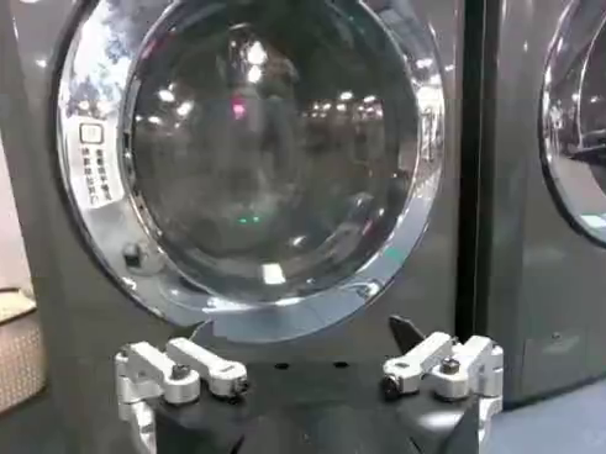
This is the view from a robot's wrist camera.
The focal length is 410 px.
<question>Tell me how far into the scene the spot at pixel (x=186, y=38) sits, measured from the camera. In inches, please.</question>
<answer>It's roughly 20.0 in from the lens.</answer>
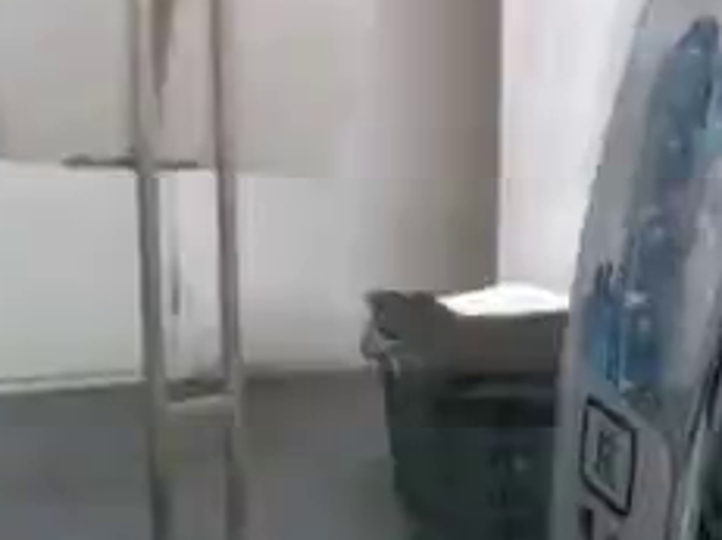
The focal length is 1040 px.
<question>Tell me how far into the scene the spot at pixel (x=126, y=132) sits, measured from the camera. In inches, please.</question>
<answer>It's roughly 52.3 in from the lens.</answer>
